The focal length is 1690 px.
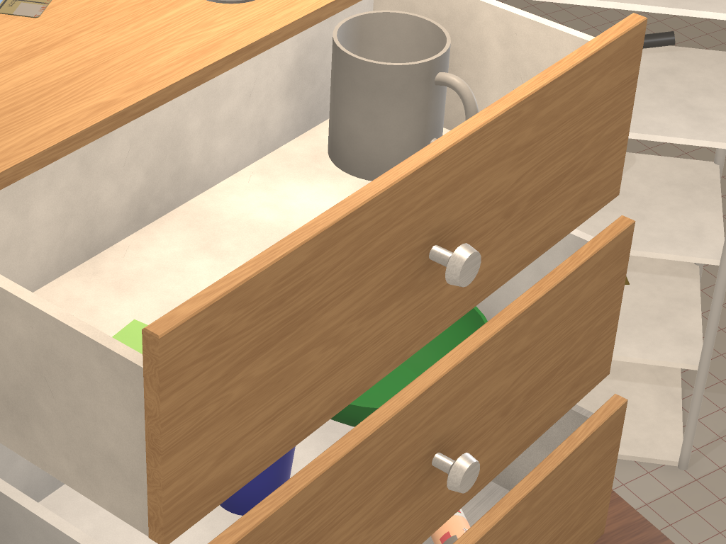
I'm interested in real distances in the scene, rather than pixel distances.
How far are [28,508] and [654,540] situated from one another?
0.630m

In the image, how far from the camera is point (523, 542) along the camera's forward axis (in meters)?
1.288

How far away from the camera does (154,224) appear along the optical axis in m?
1.201

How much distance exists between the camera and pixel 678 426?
289.5 centimetres

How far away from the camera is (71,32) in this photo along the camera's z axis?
43.02 inches

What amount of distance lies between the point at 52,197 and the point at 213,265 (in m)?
0.123

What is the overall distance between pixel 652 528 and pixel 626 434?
142.4 cm

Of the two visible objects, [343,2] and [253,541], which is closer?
[253,541]

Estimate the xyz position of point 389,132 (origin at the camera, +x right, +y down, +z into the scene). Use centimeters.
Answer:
(1.9, -10.3, 123.8)

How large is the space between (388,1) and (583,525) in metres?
0.454

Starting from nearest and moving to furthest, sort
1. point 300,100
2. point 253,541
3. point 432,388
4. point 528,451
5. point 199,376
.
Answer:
1. point 199,376
2. point 253,541
3. point 432,388
4. point 300,100
5. point 528,451

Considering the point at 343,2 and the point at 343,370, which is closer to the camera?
the point at 343,370

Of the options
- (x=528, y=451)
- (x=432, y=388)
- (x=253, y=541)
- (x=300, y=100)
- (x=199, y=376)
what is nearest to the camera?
(x=199, y=376)

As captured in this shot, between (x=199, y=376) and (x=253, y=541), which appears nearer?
(x=199, y=376)

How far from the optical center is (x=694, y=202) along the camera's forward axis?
8.912 feet

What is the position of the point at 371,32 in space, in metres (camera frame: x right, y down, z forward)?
(0.006, -0.181, 1.281)

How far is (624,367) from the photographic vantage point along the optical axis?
3.024m

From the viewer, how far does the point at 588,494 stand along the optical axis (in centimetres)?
136.3

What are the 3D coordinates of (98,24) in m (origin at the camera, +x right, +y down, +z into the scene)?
(-0.173, -0.162, 1.104)

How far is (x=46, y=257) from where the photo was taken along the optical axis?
3.690 ft

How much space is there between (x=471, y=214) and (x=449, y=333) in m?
0.274

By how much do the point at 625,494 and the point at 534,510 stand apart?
1.526m

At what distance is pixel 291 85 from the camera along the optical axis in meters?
1.277
